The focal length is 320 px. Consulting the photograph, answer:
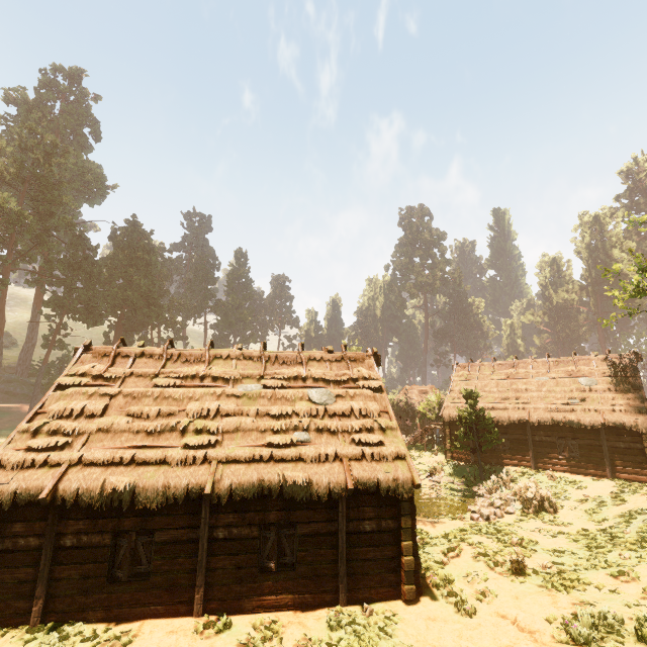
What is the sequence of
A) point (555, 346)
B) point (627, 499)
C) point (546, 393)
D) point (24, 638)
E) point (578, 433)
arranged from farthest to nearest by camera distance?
1. point (555, 346)
2. point (546, 393)
3. point (578, 433)
4. point (627, 499)
5. point (24, 638)

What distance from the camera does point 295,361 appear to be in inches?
553

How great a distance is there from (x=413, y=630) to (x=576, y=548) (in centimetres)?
841

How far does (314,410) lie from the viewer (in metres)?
11.7

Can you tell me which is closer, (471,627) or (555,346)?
(471,627)

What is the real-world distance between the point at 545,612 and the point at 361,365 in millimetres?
9154

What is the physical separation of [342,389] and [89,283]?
45.4m

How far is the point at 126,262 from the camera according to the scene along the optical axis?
47.3m

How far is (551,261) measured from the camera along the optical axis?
7594 centimetres

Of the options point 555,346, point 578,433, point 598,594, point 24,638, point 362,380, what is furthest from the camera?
point 555,346

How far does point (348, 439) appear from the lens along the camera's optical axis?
11062mm

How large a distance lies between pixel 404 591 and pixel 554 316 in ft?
260

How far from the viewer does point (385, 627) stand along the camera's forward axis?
26.9 ft

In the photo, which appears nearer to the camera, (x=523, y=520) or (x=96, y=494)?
(x=96, y=494)

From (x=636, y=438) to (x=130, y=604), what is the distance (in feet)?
85.4

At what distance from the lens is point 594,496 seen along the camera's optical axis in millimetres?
16859

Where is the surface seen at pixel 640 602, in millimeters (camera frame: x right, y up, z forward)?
(7960, -6995, 8125)

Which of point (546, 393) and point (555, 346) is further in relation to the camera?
point (555, 346)

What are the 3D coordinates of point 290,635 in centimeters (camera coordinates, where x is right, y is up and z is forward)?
(-82, -776, 805)

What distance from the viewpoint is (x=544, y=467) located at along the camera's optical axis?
2192 cm

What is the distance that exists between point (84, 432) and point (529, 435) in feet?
84.2

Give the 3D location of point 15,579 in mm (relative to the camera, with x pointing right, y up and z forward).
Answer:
(-8044, -6696, 8453)

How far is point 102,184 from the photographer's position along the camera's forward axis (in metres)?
56.3
